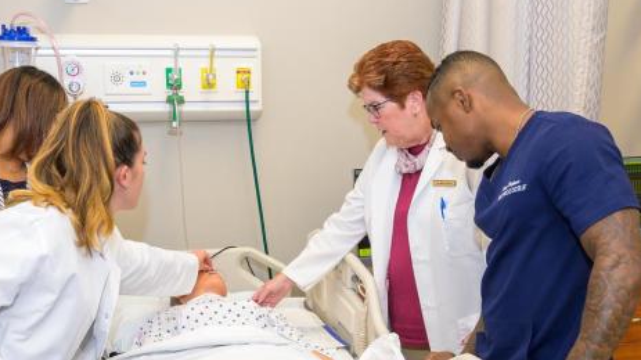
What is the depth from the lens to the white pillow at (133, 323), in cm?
232.2
